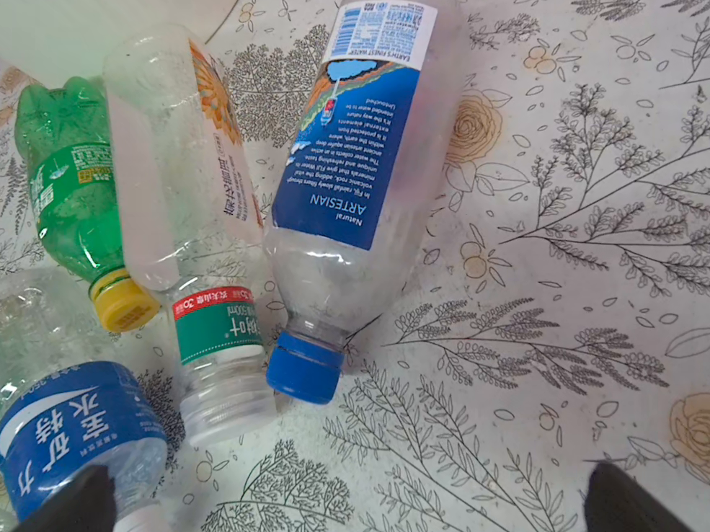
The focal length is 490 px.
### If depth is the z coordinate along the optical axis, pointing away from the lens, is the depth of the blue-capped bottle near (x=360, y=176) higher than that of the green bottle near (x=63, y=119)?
no

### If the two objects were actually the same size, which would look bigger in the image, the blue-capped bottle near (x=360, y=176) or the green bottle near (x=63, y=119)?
the blue-capped bottle

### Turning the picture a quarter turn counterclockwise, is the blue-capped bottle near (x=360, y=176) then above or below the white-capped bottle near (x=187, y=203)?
above

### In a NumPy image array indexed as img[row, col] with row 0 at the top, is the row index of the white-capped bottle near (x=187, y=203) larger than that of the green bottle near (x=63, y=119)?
yes

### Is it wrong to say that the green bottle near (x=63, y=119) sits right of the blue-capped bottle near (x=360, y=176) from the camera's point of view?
yes

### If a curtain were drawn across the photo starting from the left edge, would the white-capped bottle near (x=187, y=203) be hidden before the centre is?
yes

